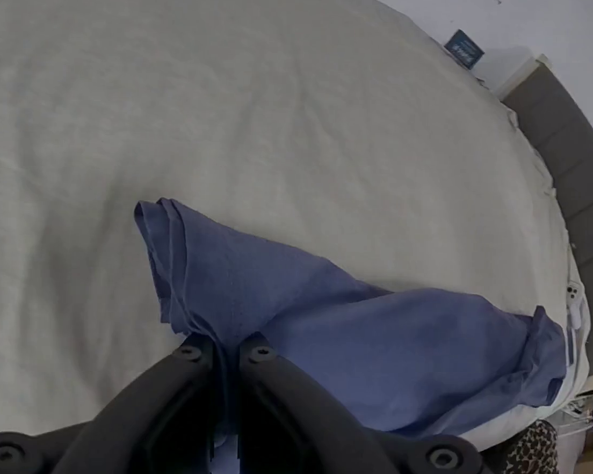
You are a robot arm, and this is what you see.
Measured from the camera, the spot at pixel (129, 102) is 19.8 centimeters away.
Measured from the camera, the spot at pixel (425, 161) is 40.5 centimeters away.
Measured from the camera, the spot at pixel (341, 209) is 27.6 centimeters away.
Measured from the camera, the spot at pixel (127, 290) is 15.7 centimeters away.
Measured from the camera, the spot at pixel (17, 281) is 12.0 centimeters away.
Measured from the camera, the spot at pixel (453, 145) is 49.4 centimeters away.
